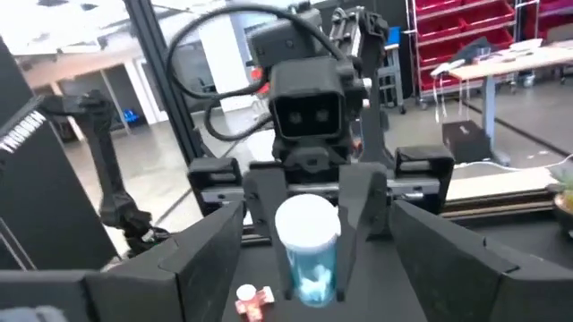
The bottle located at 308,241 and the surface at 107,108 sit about 825 mm from each other.
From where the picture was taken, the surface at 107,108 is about 762 mm away.
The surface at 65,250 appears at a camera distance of 1949 mm.
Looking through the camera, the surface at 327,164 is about 209 mm away.
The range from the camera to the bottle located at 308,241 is 117 mm.
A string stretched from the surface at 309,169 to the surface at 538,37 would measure 4886 mm.
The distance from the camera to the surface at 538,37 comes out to 3603 mm.
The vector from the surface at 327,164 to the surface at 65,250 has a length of 2398 mm.
